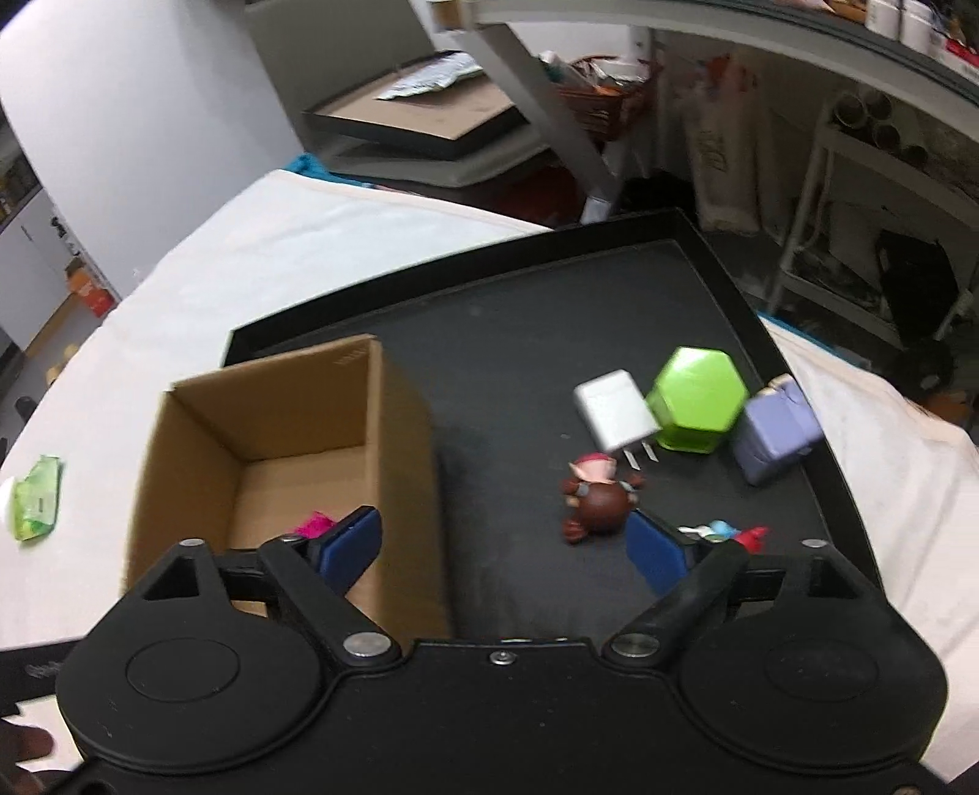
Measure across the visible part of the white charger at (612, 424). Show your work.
Physical size ≈ 3.6 cm
Endpoints: (592, 436), (647, 406)
Size in the image = √((647 − 592)² + (436 − 406)²) = 63 px
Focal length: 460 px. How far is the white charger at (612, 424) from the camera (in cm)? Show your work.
Depth = focal length × physical size ÷ size in the image = 460 × 3.6 ÷ 63 = 26.3 cm
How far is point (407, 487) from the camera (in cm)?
20.1
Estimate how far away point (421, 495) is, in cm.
21.4
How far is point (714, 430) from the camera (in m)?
0.213
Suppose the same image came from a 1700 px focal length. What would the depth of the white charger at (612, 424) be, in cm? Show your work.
Depth = focal length × physical size ÷ size in the image = 1700 × 3.6 ÷ 63 = 97.1 cm
